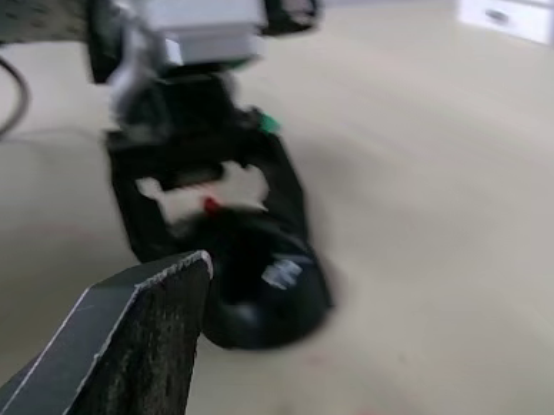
At what distance from the camera does the point at (124,360) appear? Measure in mm. No need to be exact.
Answer:
69 mm
depth from camera for the point at (127,94)
Measure in mm. No need to be exact.
Answer:
268 mm
i need the depth for the point at (504,40)
Measure in mm. No need to be exact.
Answer:
690 mm
What's the camera depth reading for the point at (217,99)? Measure in mm. No need to be exact.
Answer:
280 mm
Which has the lower depth value, the point at (339,331) or the point at (526,40)?
Answer:
the point at (339,331)
